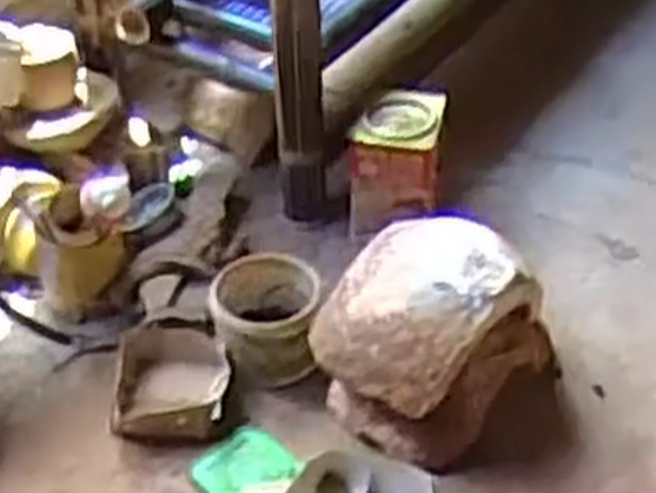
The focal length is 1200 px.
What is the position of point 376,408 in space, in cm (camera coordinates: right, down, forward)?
(7.1, 23.8, 179.3)

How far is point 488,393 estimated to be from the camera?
6.011 feet

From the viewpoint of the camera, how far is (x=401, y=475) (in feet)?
5.868

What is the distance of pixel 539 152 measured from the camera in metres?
2.243

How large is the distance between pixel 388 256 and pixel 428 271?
0.070 metres

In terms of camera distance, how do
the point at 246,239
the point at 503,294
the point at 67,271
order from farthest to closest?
1. the point at 246,239
2. the point at 67,271
3. the point at 503,294

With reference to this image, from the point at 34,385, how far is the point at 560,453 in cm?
83.5

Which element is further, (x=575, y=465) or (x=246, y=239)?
(x=246, y=239)

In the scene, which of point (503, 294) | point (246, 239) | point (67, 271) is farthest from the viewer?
point (246, 239)

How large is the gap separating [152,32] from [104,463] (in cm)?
83.2

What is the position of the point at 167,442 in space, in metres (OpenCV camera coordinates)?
(-0.247, 0.300, 1.857)

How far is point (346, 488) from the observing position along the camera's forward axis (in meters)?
1.770

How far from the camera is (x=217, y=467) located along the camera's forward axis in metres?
1.811

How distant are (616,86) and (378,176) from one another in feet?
1.867

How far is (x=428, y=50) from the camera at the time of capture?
96.54 inches

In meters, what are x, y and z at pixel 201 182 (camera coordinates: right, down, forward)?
(-0.257, -0.129, 2.426)

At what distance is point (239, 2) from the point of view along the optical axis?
6.824ft

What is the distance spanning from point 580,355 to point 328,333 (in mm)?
458

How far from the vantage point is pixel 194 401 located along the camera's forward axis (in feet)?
6.210

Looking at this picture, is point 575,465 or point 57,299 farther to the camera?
point 57,299

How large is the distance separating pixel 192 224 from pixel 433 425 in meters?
0.589

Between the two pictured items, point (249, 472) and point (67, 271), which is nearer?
point (249, 472)

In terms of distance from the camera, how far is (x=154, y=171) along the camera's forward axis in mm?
2325
